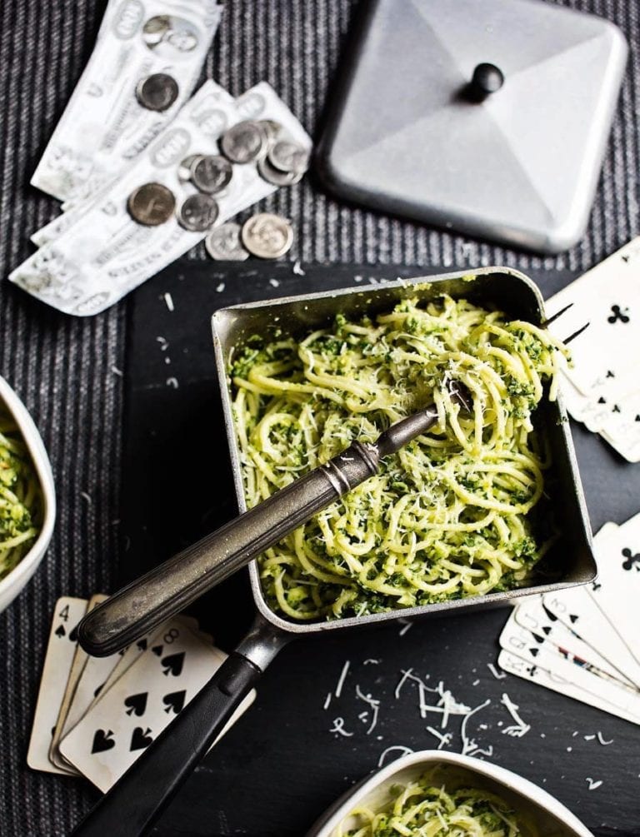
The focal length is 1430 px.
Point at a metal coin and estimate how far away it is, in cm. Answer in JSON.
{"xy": [267, 235], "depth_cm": 72.3}
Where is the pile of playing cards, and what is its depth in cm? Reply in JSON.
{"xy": [114, 694], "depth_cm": 68.1}
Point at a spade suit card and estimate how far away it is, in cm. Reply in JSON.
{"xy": [142, 704], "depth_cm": 67.9}
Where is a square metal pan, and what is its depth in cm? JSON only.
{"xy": [379, 301], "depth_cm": 64.6}
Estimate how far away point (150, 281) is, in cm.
71.9
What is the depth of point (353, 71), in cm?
73.5
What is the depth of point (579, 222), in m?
0.72
